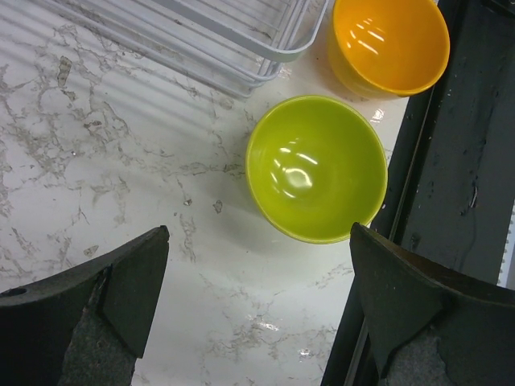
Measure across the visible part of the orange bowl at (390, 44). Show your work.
Real size ≈ 10.8 cm
Opposite edges: (326, 49), (449, 49)
Size in the image = 449 − 326 = 123 px
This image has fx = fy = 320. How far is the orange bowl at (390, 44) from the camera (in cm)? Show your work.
Depth = focal length × real size ÷ size in the image = 320 × 10.8 ÷ 123 = 28.1 cm
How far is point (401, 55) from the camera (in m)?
0.301
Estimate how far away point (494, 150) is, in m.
0.337
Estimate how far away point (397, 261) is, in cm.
9.7
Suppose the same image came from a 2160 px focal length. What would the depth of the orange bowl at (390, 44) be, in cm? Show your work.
Depth = focal length × real size ÷ size in the image = 2160 × 10.8 ÷ 123 = 189.7 cm
